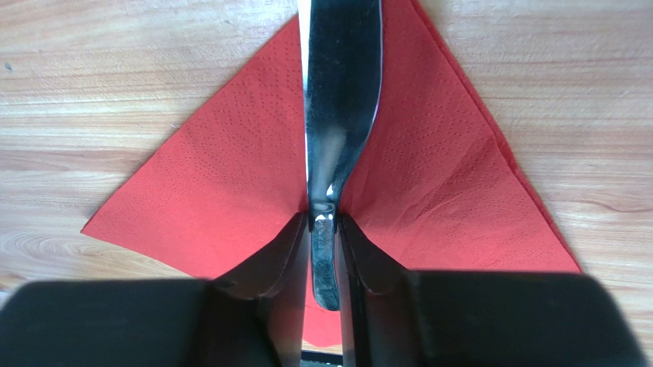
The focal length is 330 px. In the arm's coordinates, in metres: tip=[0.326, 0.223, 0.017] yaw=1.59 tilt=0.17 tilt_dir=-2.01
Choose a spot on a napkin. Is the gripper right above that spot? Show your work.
Napkin: at (443, 204)
Spot straight below the gripper: (320, 220)
Error right in the picture: about 0.049 m
Error up in the picture: about 0.020 m
Picture right, in the arm's axes = (cos(yaw), sin(yaw)) = (cos(1.59), sin(1.59)) = (-0.019, 1.000)
Picture up, in the arm's axes = (-sin(yaw), cos(yaw)) = (-1.000, -0.019)
Move = error right * picture right + error up * picture up = 0.049 * (-0.019, 1.000) + 0.020 * (-1.000, -0.019) = (-0.021, 0.049) m
New position = tip + move = (0.326, 0.223) + (-0.021, 0.049) = (0.305, 0.272) m
Distance to move = sqrt((-0.021)^2 + 0.049^2) = 0.053 m
Lined up (within 0.02 m)? 0.053 >= 0.02, so no
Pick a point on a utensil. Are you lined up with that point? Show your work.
Utensil: at (341, 37)
Spot straight below the gripper: (320, 220)
Error right in the picture: about 0.009 m
Error up in the picture: about 0.085 m
Picture right, in the arm's axes = (cos(yaw), sin(yaw)) = (cos(1.59), sin(1.59)) = (-0.019, 1.000)
Picture up, in the arm's axes = (-sin(yaw), cos(yaw)) = (-1.000, -0.019)
Move = error right * picture right + error up * picture up = 0.009 * (-0.019, 1.000) + 0.085 * (-1.000, -0.019) = (-0.085, 0.007) m
New position = tip + move = (0.326, 0.223) + (-0.085, 0.007) = (0.241, 0.230) m
Distance to move = sqrt((-0.085)^2 + 0.007^2) = 0.085 m
Lined up (within 0.02 m)? 0.085 >= 0.02, so no
